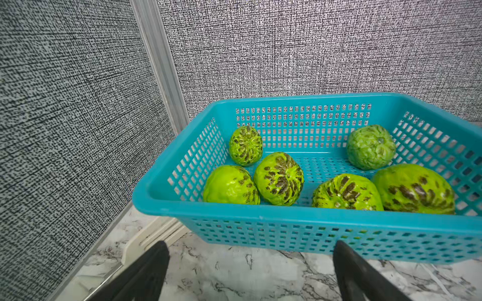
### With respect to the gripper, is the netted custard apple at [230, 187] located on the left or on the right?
Left.

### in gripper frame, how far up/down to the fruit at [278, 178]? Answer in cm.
3.4 centimetres down.

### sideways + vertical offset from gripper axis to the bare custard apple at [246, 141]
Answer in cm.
0.1 centimetres right, then 2.7 centimetres down.

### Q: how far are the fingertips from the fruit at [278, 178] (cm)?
12.5 centimetres.

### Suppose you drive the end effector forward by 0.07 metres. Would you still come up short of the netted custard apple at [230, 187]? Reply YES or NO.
YES.

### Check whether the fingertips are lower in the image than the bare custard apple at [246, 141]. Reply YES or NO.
YES.

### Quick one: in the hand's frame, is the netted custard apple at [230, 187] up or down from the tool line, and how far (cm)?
3.3 centimetres down.

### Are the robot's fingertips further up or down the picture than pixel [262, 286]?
Up.

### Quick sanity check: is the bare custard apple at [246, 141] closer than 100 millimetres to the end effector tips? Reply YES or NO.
NO.

